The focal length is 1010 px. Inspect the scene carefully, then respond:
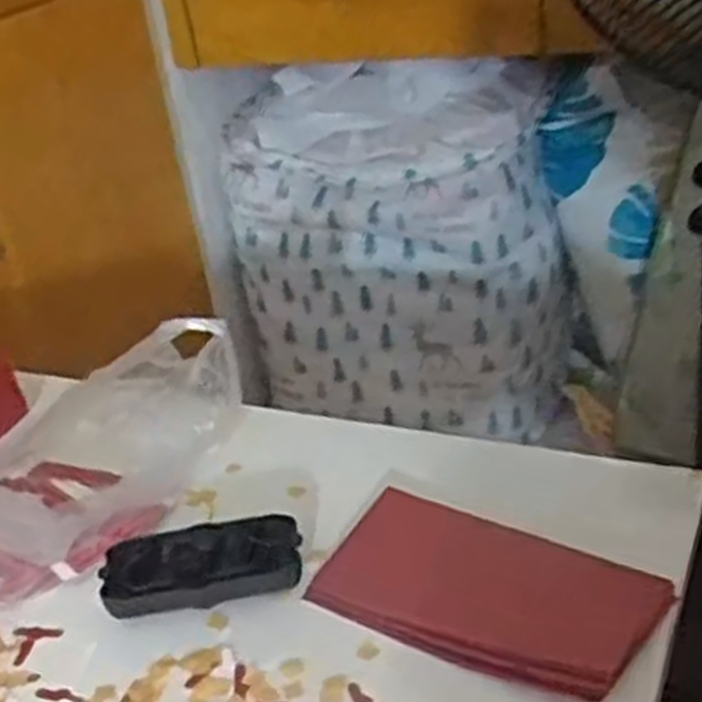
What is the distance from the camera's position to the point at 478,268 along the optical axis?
145.5 cm

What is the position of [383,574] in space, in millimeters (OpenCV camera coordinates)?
(18, 125, 566)

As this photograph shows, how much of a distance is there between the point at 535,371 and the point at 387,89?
0.481m

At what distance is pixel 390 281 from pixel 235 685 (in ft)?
3.358

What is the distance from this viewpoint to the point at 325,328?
5.116 ft

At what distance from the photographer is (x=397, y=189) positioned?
55.31 inches

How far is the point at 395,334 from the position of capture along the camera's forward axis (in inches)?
59.27

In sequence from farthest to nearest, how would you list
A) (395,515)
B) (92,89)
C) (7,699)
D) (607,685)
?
(92,89), (395,515), (7,699), (607,685)

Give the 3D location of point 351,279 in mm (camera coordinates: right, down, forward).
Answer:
(1, -108, 1521)

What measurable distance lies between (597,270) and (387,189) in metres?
0.333

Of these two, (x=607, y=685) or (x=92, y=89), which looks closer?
(x=607, y=685)

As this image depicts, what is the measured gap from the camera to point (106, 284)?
1.319m

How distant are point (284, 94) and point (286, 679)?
116.6 centimetres

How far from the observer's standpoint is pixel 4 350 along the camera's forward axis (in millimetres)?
1177

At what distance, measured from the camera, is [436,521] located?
59.5cm

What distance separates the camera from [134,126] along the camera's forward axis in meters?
1.484

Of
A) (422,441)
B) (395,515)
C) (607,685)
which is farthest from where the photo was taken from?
(422,441)

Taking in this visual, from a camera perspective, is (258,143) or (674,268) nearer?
(674,268)

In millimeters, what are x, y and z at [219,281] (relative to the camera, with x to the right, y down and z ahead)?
(-209, -111, 1599)

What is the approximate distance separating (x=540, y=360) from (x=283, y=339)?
40.2cm

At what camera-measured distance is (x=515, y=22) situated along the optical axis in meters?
1.451

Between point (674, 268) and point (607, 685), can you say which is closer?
point (607, 685)

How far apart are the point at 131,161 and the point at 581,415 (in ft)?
2.626
